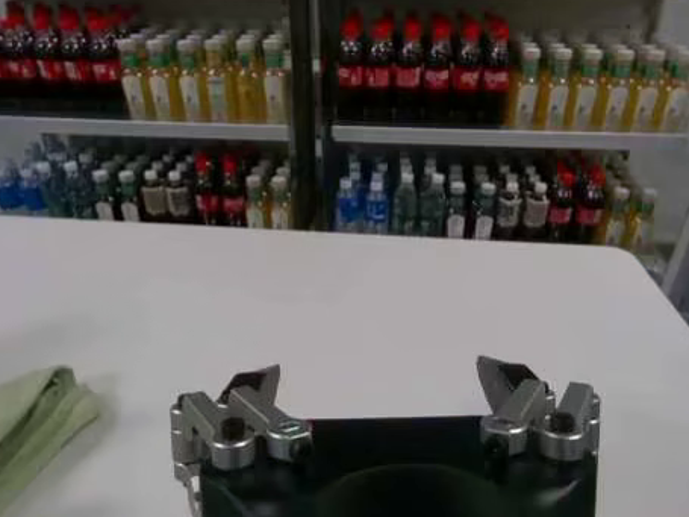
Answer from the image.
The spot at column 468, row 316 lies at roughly 18.6 inches from the camera.
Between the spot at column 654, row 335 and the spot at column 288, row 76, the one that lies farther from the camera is the spot at column 288, row 76.
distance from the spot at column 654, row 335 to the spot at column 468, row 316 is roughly 6.6 inches
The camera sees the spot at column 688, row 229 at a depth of 44.1 inches.
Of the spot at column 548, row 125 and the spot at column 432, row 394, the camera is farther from the spot at column 548, row 125.
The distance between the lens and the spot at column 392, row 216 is 54.4 inches.
